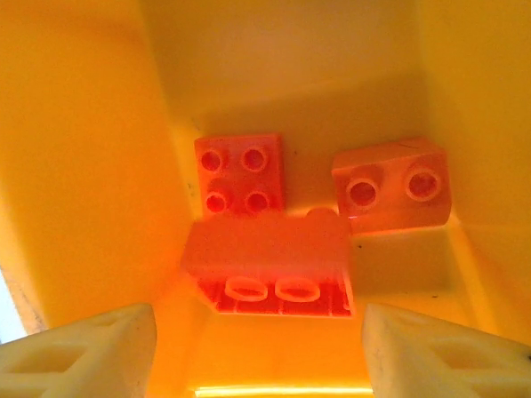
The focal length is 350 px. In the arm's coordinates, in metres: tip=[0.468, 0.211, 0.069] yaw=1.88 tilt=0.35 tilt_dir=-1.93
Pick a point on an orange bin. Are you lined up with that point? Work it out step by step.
Orange bin: pixel (80, 149)
Going straight down, the gripper lands at: (272, 291)
Gap right in the image ≈ -0.051 m
Gap up in the image ≈ 0.045 m
Image right, in the arm's axes = (cos(yaw), sin(yaw)) = (cos(1.88), sin(1.88)) = (-0.304, 0.953)
Image up, in the arm's axes = (-sin(yaw), cos(yaw)) = (-0.953, -0.304)
Move = gap right × image right + gap up × image up = -0.051 × (-0.304, 0.953) + 0.045 × (-0.953, -0.304) = (-0.027, -0.062) m
New position = tip + move = (0.468, 0.211) + (-0.027, -0.062) = (0.441, 0.149) m
Distance to move = √((-0.027)² + (-0.062)²) = 0.068 m
Lined up (within 0.02 m)? 0.068 ≥ 0.02, so no
